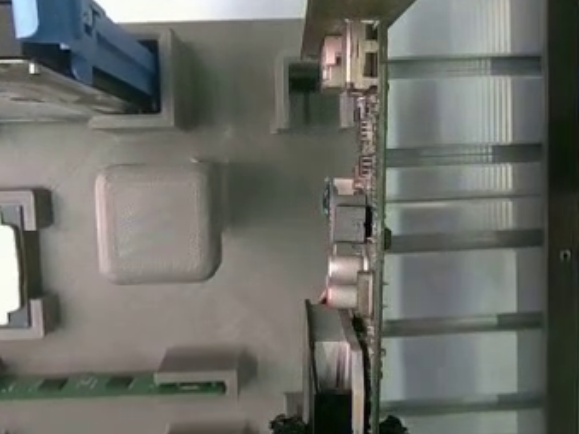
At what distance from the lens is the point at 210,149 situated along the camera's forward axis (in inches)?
11.97

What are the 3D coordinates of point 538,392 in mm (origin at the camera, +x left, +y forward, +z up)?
(-121, 318, -85)

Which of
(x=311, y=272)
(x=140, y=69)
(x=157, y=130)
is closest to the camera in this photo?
(x=140, y=69)

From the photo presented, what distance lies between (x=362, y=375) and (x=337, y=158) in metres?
0.18

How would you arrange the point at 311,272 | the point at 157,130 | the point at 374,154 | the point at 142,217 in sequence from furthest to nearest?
1. the point at 311,272
2. the point at 157,130
3. the point at 142,217
4. the point at 374,154

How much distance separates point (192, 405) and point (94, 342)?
0.175 feet

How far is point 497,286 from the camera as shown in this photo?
1.033 ft

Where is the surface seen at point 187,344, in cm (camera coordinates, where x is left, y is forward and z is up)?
(4.7, 31.1, -5.9)

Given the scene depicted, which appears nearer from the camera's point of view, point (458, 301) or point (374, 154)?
point (374, 154)

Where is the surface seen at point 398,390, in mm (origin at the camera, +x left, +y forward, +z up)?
(-53, 320, -83)

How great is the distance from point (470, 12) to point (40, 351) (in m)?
0.25

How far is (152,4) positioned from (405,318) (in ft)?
0.61

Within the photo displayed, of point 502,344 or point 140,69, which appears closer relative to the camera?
point 140,69

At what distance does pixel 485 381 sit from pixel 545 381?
2.8 cm

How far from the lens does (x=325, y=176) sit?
0.31m

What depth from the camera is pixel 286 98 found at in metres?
0.26

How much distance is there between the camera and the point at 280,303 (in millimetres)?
311

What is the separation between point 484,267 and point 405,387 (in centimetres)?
6.8

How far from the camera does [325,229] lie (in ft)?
1.01

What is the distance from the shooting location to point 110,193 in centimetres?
16.3

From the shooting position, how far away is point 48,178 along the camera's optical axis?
30.3 centimetres

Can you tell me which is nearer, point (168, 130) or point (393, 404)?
point (168, 130)

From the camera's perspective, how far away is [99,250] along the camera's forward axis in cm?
16.6
